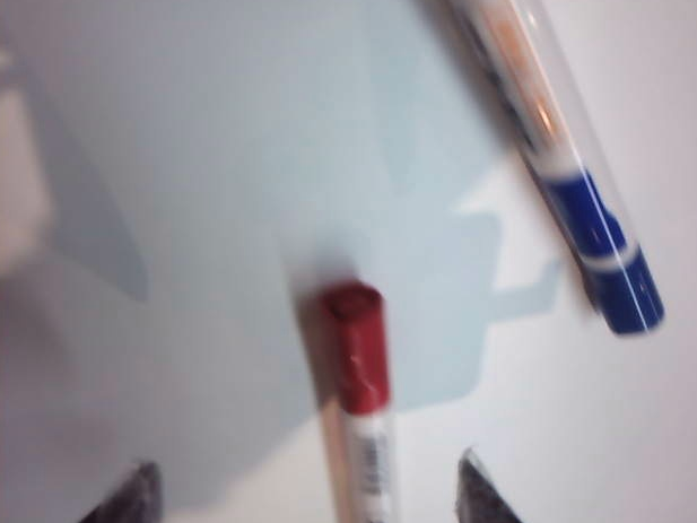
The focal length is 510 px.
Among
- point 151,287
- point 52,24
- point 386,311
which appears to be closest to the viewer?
point 52,24

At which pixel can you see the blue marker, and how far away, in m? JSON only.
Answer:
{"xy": [590, 219], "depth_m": 0.128}

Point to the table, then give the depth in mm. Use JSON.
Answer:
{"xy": [194, 140], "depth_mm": 102}

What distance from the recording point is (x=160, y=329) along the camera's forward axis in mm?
121

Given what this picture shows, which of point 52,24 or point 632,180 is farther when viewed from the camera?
point 632,180

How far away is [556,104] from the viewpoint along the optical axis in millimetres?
113

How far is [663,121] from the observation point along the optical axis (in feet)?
0.45

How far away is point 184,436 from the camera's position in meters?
0.14

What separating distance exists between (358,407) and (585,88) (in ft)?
0.31

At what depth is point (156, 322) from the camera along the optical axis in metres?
0.12

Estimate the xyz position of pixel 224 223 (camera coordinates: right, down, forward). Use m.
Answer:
(-0.027, -0.008, 0.113)

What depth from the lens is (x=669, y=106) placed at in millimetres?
134

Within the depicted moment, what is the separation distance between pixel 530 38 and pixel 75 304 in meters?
0.11

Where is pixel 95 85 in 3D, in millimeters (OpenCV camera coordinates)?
(-45, -31, 93)

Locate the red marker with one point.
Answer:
[357,428]

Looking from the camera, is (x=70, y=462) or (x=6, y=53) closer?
(x=6, y=53)

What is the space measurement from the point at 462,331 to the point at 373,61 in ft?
0.27

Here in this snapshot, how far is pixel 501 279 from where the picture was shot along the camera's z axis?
14.6 cm

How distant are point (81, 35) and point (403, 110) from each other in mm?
62

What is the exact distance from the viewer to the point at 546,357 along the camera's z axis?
16.9cm
